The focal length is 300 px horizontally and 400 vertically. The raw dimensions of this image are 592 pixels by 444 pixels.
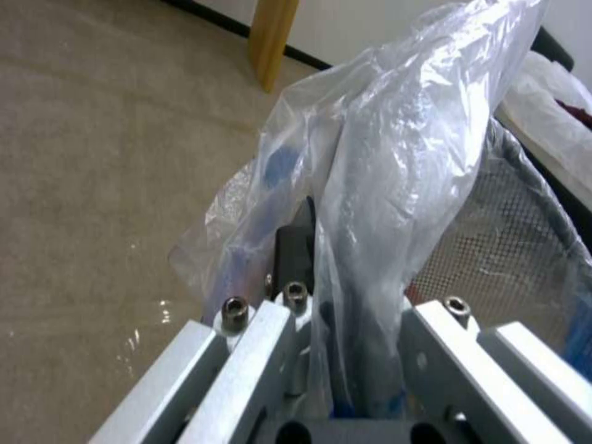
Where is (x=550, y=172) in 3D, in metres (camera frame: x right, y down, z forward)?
(1.420, -0.192, 1.663)

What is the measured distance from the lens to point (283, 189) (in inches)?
5.33

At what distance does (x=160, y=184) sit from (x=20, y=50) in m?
0.500

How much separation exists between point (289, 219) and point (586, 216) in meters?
2.092

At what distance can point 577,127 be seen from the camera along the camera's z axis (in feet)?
5.518

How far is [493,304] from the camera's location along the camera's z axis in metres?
0.194

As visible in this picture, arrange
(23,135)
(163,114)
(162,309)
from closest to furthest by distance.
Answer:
(162,309), (23,135), (163,114)

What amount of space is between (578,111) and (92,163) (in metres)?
2.590

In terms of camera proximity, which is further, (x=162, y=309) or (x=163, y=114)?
(x=163, y=114)

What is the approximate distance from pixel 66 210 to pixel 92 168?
122mm

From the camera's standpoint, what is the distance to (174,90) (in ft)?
3.466

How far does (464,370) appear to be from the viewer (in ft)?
0.220

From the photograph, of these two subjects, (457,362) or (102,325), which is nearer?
(457,362)

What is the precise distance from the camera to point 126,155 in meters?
0.784

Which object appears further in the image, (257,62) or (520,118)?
(520,118)

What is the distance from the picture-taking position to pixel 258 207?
0.143 metres

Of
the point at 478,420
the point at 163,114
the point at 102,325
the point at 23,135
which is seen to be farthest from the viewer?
the point at 163,114

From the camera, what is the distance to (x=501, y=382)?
0.064 m

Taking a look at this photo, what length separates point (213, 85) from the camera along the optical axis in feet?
3.952

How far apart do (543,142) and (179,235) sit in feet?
6.687

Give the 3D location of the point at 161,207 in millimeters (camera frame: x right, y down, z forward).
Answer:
(-329, -22, 739)

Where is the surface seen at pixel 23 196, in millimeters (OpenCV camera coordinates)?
(-546, -34, 600)

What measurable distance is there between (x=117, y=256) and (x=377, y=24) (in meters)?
1.823
